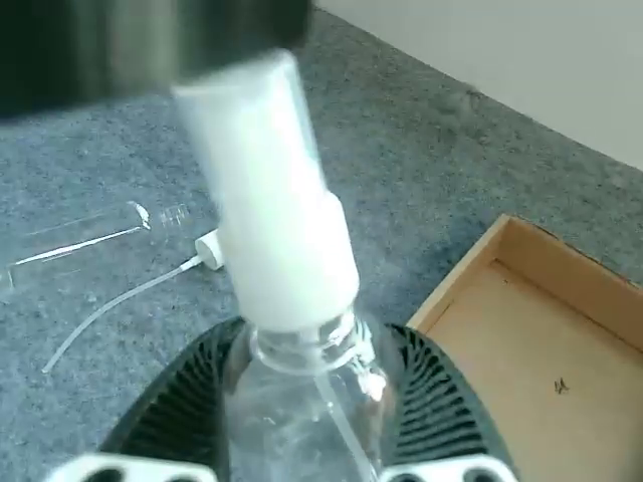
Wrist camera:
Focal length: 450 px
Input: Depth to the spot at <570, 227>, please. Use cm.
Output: ~34.2 cm.
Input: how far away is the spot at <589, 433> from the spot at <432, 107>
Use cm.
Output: ~29.1 cm.
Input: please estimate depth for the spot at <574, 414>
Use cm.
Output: ~25.1 cm.
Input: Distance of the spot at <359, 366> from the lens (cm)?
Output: ~10.0 cm.
